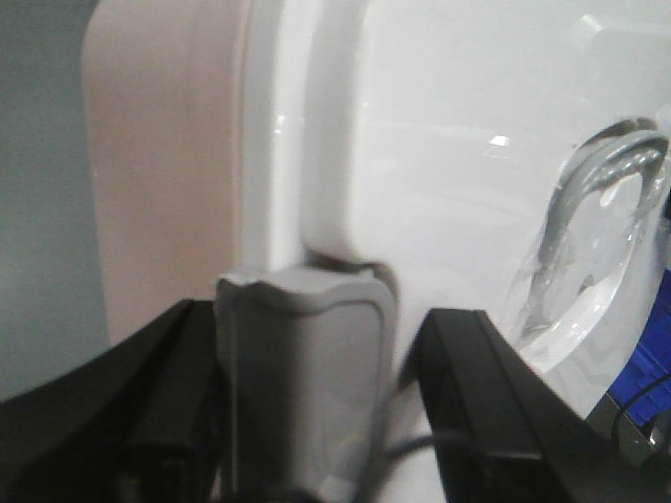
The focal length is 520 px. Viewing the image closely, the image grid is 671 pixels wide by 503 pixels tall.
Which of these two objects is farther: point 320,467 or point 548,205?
point 548,205

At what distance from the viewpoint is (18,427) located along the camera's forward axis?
64 mm

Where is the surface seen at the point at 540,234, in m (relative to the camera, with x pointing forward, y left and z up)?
(0.155, -0.064, -0.002)

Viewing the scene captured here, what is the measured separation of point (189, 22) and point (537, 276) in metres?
0.129

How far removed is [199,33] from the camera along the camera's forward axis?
9.0 cm

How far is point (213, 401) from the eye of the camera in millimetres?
88

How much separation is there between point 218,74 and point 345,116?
0.022 meters

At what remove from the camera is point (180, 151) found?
0.330 feet

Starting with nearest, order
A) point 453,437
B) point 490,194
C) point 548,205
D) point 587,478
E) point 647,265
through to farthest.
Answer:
point 587,478
point 453,437
point 490,194
point 548,205
point 647,265

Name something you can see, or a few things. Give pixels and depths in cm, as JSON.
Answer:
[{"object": "grey end latch", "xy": [305, 367], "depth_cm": 8.7}]

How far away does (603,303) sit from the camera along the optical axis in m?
0.241

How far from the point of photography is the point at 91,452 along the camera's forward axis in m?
0.067

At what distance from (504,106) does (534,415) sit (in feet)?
0.222

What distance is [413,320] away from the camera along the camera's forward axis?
112 mm

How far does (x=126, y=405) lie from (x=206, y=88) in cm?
5.3

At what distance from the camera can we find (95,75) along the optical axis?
0.368 feet

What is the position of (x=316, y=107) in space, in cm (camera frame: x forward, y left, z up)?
(8.6, 0.1, 2.0)

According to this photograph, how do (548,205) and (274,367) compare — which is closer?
(274,367)
